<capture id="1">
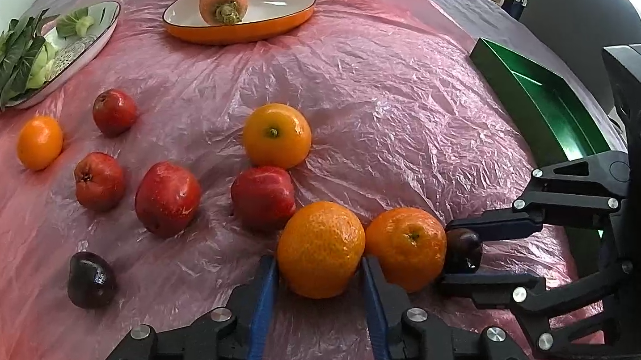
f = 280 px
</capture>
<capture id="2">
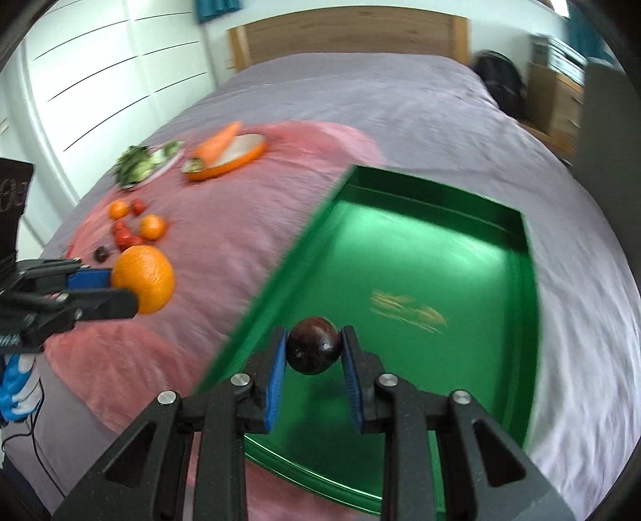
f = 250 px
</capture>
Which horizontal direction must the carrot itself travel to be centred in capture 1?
Right

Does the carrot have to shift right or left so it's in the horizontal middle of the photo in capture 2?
Right

